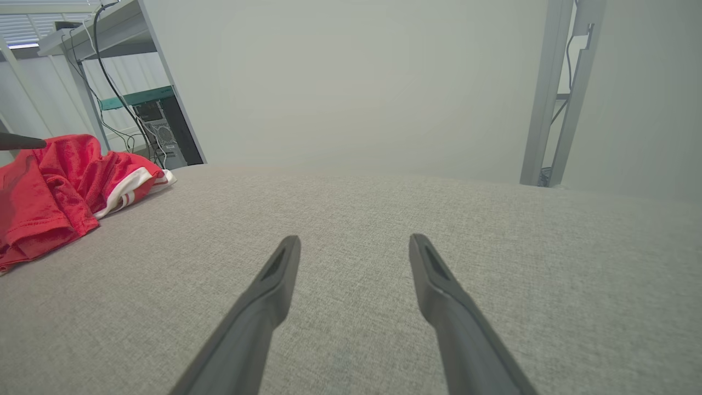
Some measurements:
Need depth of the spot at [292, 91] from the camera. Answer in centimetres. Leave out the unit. 66.5
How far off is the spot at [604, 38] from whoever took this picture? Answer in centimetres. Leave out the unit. 37.7
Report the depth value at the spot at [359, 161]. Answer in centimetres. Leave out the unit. 67.2
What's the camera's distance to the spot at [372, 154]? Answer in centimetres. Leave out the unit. 64.6
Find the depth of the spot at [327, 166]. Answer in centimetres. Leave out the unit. 72.8
